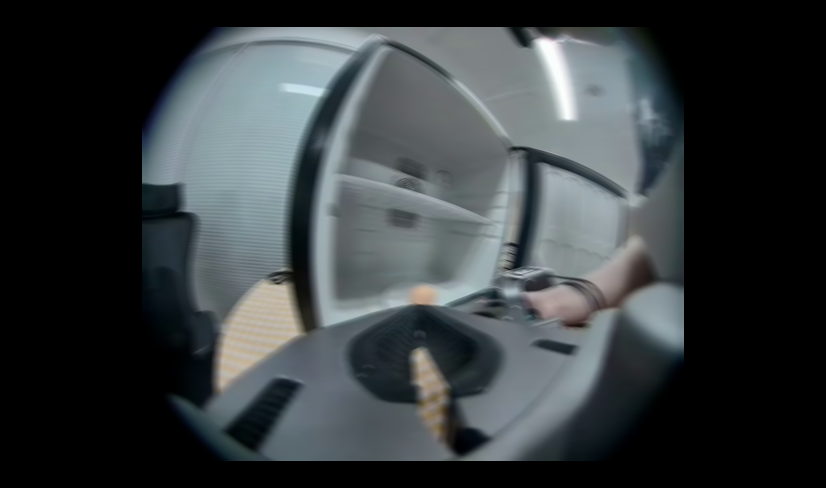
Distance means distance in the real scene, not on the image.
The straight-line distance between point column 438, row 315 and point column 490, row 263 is 292 mm.
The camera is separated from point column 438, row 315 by 85 mm.
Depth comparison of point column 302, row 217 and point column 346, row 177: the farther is point column 346, row 177.
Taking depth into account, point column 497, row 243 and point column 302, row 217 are 374 mm apart.
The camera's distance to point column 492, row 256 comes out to 309 mm.
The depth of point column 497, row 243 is 297 mm.
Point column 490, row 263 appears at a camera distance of 311 mm.
